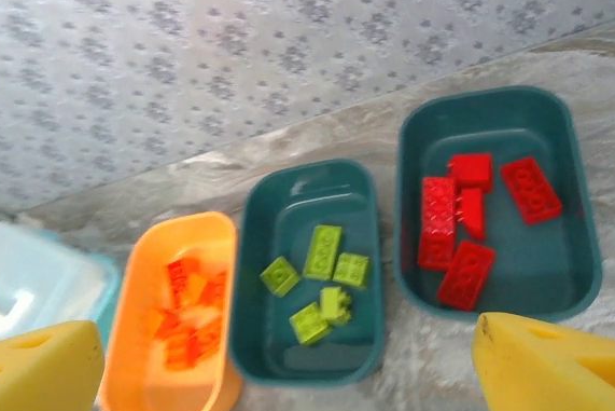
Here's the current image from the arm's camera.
Prompt: If the robot picked up the orange bin seen at (145, 397), which way would it have to carry it in the image to reach the red lego seen at (533, 195), down or up?
Response: up

Prompt: Moving the red lego seen at (533, 195) horizontally to reach the orange bin seen at (145, 397): right or left?
Response: left

Prompt: For grasp planning: is the width of the red lego seen at (533, 195) more than 1.8cm? Yes or no?
Response: Yes

